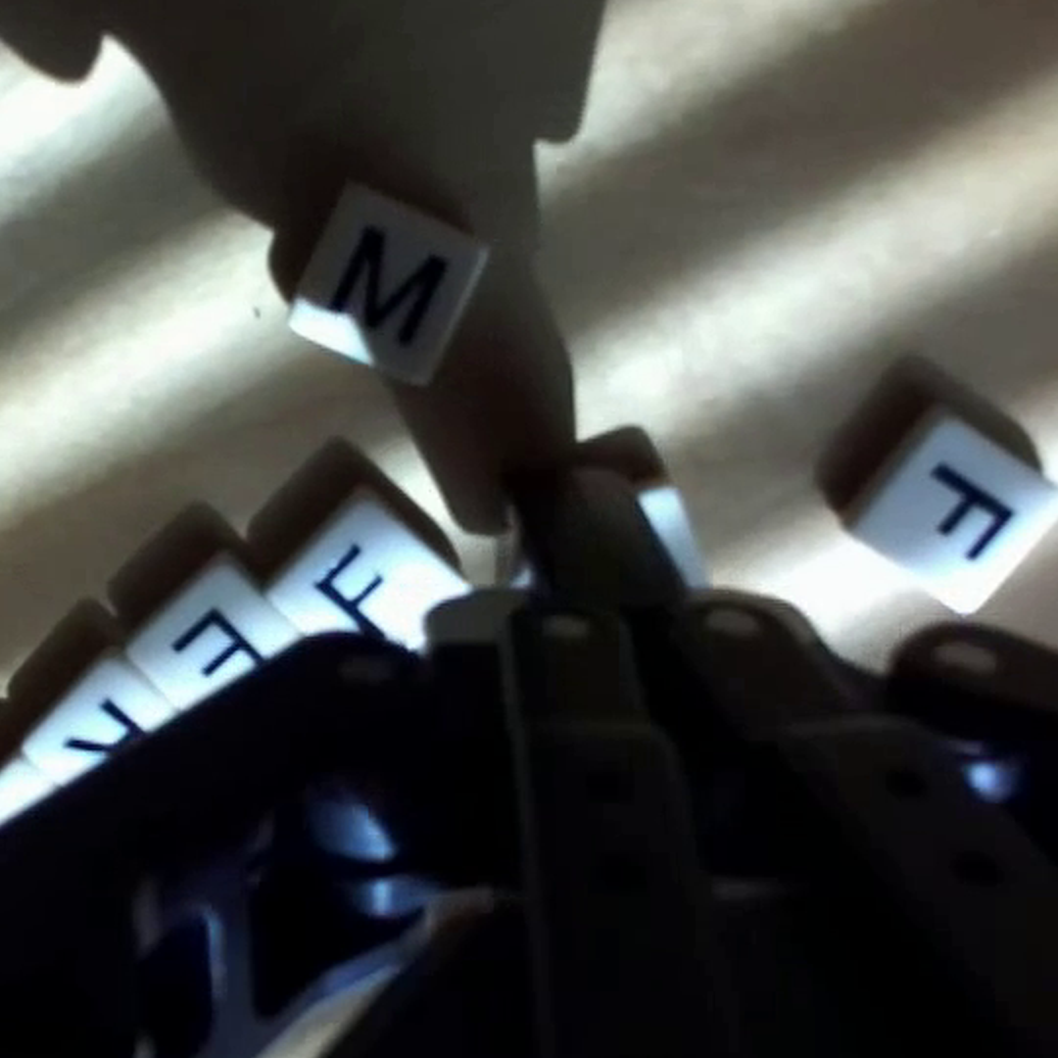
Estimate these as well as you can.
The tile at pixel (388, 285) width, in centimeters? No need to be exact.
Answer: 2
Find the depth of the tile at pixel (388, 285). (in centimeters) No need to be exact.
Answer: 16
